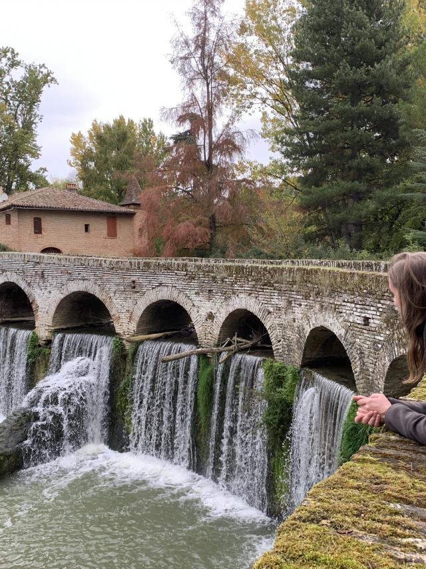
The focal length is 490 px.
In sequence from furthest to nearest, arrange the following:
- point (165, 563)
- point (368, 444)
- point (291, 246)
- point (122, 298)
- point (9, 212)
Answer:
point (9, 212) → point (291, 246) → point (122, 298) → point (165, 563) → point (368, 444)

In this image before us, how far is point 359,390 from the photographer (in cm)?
818

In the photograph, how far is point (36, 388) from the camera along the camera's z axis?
14617 mm

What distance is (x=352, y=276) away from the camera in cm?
855

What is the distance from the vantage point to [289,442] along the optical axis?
32.8ft

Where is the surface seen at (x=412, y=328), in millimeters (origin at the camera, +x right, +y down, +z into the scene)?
(1118, 245, 2771)

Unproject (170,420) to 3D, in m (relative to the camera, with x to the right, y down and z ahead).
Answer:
(-1.13, 3.55, 12.96)

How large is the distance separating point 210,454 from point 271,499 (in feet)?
6.62

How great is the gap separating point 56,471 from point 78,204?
18848 millimetres

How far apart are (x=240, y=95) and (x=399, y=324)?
20.5 meters

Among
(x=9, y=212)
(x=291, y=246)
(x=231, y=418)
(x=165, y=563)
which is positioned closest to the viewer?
(x=165, y=563)

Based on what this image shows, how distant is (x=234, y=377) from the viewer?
11547mm

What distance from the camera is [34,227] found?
89.1 ft

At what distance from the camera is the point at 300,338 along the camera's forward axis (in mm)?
10297

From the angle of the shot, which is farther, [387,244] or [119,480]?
[387,244]

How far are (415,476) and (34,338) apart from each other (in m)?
16.6

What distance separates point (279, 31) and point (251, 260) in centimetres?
1444

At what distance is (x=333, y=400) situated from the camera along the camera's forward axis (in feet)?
28.6

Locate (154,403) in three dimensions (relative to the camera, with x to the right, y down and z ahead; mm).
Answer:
(-1589, 3205, 13328)

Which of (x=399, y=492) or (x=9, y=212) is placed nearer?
(x=399, y=492)

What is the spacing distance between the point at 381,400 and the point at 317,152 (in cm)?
1684

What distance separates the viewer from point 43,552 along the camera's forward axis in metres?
9.21
